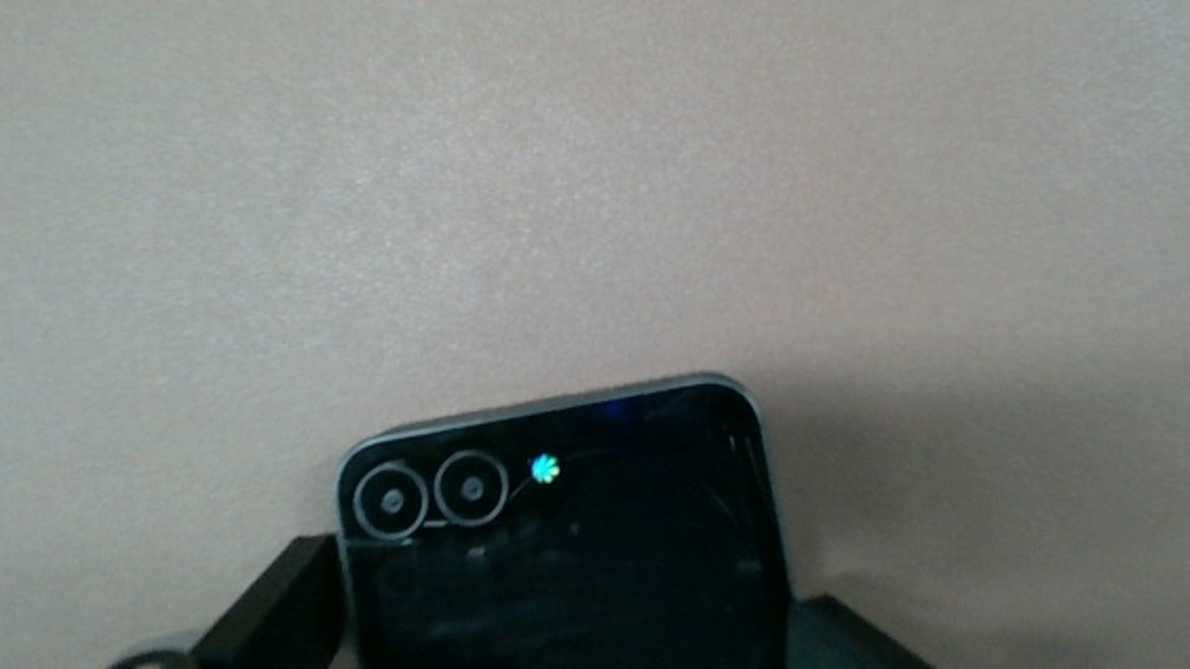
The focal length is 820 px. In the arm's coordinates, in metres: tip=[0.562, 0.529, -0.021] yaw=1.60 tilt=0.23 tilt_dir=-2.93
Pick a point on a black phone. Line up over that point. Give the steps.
Black phone: pixel (566, 577)
Going straight down, the gripper lands at: (586, 560)
Error right in the picture ≈ 0.000 m
Error up in the picture ≈ 0.004 m
Picture right, in the arm's axes = (cos(yaw), sin(yaw)) = (cos(1.60), sin(1.60)) = (-0.029, 1.000)
Picture up, in the arm's axes = (-sin(yaw), cos(yaw)) = (-1.000, -0.029)
Move = error right · picture right + error up · picture up = 0.000 · (-0.029, 1.000) + 0.004 · (-1.000, -0.029) = (-0.004, 0.000) m
New position = tip + move = (0.562, 0.529) + (-0.004, 0.000) = (0.558, 0.529) m
Length of the move = √((-0.004)² + 0.000²) = 0.004 m
Lined up to begin with (within 0.02 m)? 0.004 < 0.02, so yes
